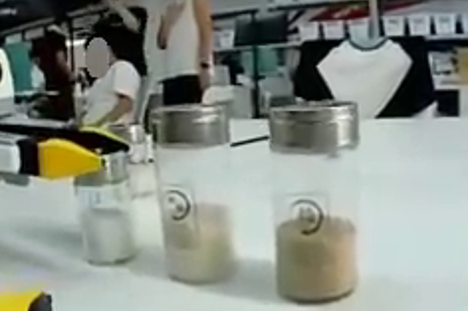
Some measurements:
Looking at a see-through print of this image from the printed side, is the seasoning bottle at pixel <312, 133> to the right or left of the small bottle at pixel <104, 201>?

right

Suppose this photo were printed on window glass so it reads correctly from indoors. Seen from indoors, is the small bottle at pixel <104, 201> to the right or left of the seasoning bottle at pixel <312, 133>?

left

